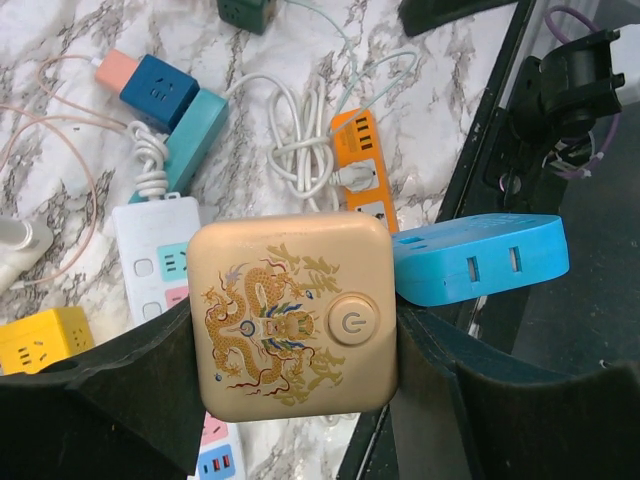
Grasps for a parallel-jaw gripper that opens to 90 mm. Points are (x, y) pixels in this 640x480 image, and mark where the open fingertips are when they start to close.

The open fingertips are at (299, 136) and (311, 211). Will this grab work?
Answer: Yes

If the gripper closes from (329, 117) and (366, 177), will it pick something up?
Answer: No

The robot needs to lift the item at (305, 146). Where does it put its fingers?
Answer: [[262, 163], [339, 151]]

